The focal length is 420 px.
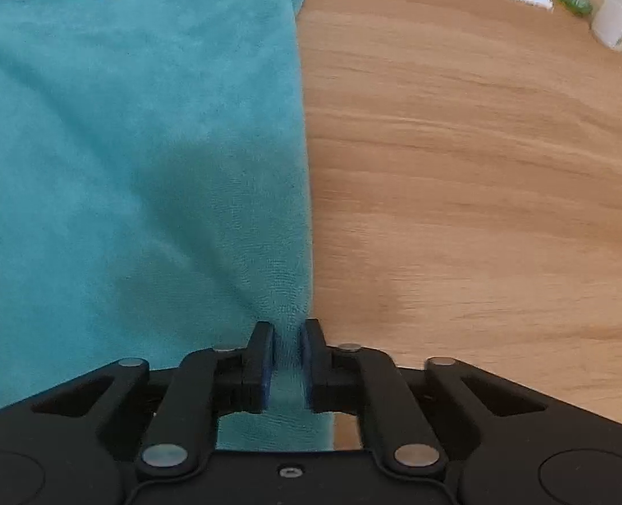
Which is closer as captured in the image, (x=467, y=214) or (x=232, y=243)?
(x=232, y=243)

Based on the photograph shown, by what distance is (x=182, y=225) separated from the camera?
0.195 m

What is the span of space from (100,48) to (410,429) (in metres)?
0.279

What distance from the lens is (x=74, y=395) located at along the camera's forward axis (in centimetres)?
7.3

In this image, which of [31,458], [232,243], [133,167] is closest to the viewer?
[31,458]

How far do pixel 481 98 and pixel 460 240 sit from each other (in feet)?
0.346

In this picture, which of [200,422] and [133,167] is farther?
[133,167]

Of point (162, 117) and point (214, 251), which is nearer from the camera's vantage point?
point (214, 251)

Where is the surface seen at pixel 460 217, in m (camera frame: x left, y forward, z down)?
(-0.081, 0.224, -0.018)

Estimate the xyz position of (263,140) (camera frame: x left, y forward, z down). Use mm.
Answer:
(24, 208, -56)

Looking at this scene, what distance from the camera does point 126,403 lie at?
0.239 feet

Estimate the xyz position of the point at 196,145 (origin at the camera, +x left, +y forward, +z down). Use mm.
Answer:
(59, 210, -55)

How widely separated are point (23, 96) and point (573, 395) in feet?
1.238

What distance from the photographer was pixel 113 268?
190 millimetres

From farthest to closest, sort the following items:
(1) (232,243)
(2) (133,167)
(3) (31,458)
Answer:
(2) (133,167) > (1) (232,243) > (3) (31,458)

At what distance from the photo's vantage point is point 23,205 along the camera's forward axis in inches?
7.89

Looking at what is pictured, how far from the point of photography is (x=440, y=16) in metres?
0.279

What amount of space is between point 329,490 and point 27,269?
0.205 m

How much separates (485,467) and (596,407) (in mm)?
204

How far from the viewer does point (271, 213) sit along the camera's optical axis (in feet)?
0.618

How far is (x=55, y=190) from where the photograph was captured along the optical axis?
0.205m

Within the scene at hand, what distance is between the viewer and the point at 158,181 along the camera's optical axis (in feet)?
0.678

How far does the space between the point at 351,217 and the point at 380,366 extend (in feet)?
0.439
